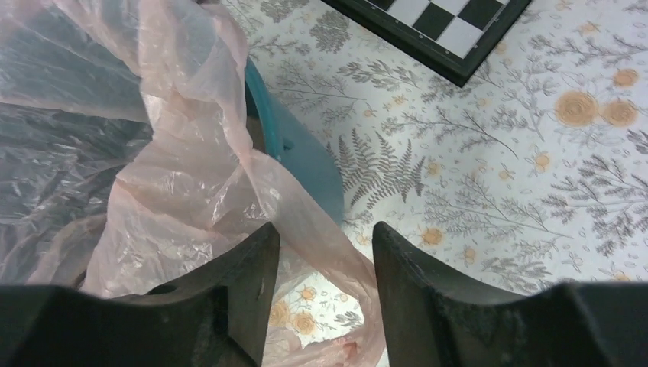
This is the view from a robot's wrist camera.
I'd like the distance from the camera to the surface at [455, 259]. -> about 382 millimeters
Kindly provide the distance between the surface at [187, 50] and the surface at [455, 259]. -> about 344 millimeters
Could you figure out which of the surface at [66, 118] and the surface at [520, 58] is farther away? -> the surface at [520, 58]
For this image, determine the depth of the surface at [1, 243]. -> about 226 millimeters
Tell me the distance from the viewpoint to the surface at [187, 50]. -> about 169 millimeters
